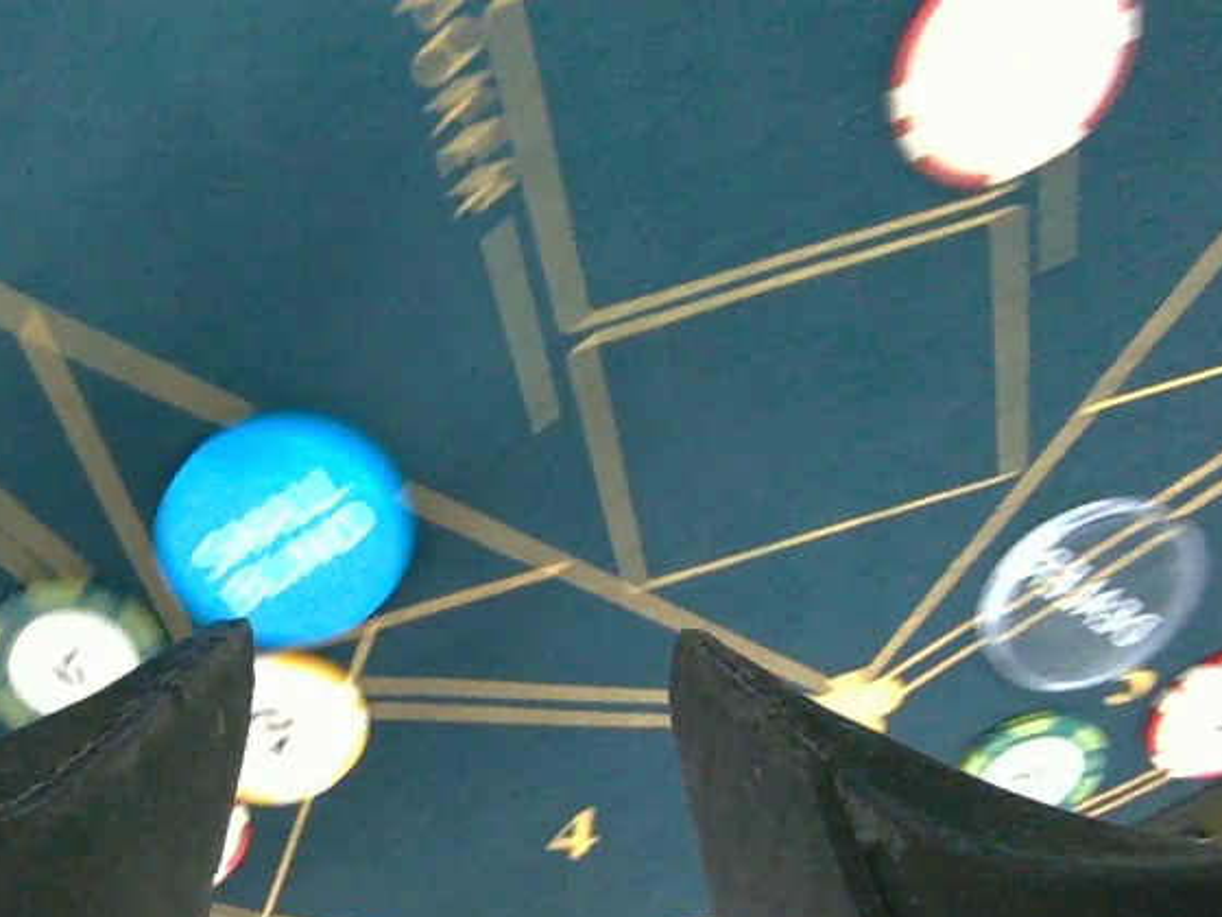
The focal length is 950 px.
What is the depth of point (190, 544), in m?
0.191
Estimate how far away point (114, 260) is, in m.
0.171
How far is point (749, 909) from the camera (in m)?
0.109
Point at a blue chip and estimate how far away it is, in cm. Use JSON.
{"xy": [284, 529], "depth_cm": 19.2}
